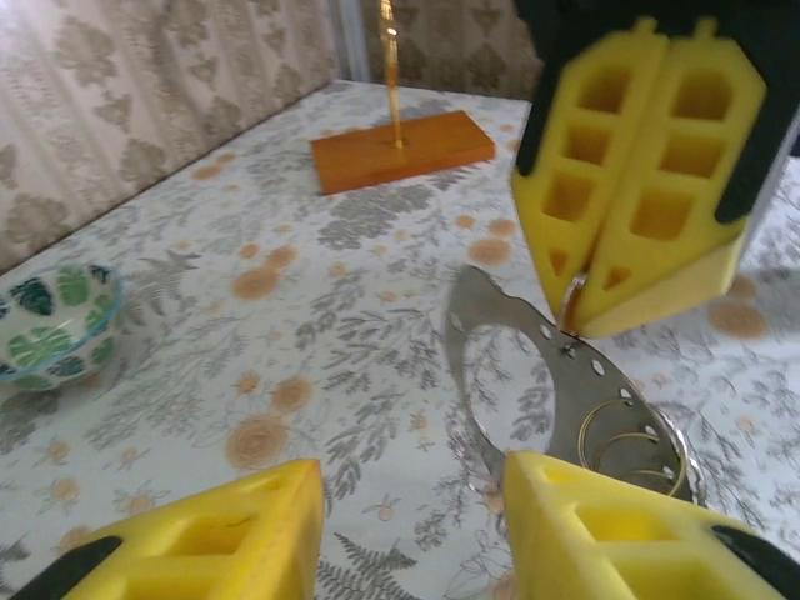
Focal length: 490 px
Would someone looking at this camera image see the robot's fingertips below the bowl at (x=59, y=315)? yes
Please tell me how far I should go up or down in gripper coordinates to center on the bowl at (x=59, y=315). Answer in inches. 4.7 down
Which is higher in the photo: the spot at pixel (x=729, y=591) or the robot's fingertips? the robot's fingertips
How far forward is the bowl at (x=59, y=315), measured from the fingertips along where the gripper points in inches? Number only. 11.7
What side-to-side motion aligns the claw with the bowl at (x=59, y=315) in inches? 11.8 left
